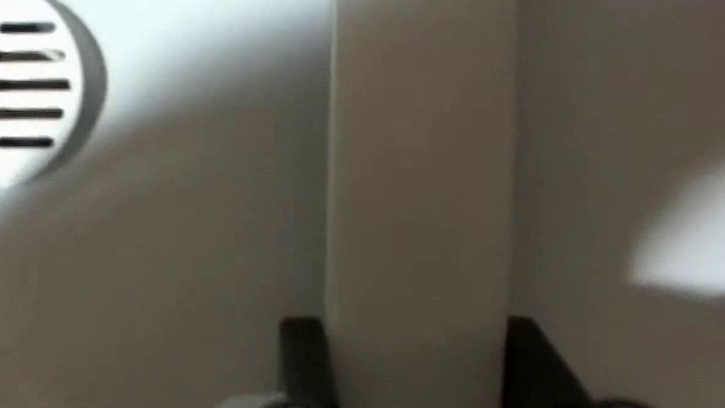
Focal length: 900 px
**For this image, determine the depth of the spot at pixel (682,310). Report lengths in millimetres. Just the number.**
197

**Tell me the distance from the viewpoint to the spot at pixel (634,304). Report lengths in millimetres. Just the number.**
195

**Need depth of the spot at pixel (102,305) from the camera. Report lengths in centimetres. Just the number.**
19

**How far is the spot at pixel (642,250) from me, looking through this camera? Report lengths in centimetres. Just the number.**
19

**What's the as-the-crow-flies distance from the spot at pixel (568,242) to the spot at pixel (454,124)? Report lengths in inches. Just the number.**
2

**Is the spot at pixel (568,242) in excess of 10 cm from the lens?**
yes

